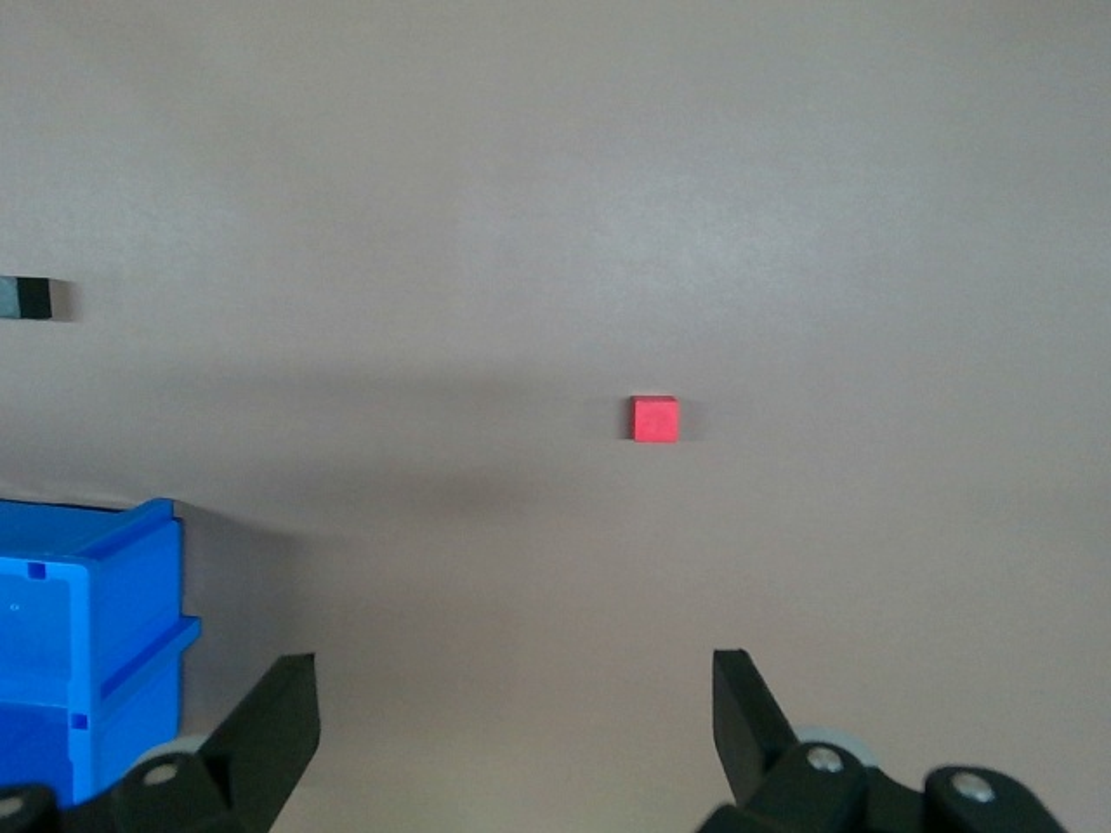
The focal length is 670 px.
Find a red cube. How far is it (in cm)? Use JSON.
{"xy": [655, 420], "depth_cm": 55.3}
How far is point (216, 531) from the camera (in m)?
0.618
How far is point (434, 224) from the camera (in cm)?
56.2
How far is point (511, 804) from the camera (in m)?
0.657
